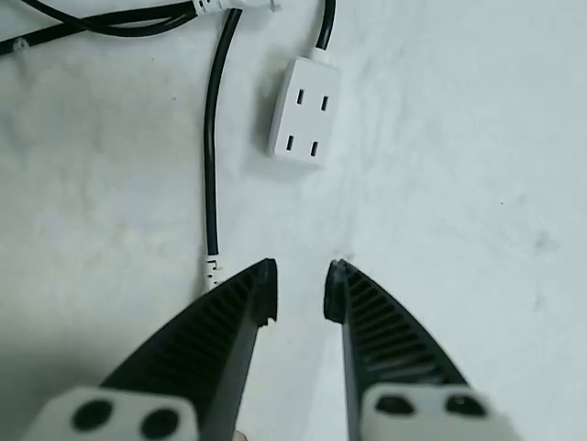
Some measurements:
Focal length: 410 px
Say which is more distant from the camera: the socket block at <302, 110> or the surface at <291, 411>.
the surface at <291, 411>

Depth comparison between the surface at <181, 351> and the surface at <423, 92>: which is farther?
the surface at <423, 92>

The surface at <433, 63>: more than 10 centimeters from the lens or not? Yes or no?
yes

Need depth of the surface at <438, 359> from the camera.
9.1 centimeters

